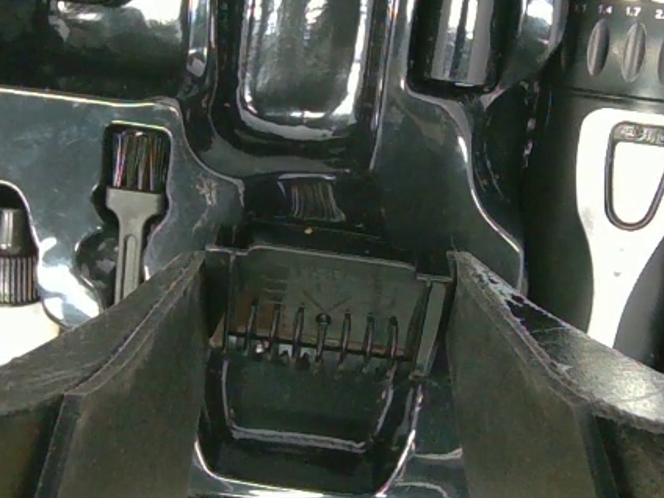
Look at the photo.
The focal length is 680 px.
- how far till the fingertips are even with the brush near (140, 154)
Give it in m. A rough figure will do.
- 0.02m
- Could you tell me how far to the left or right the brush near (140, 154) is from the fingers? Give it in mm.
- 43mm left
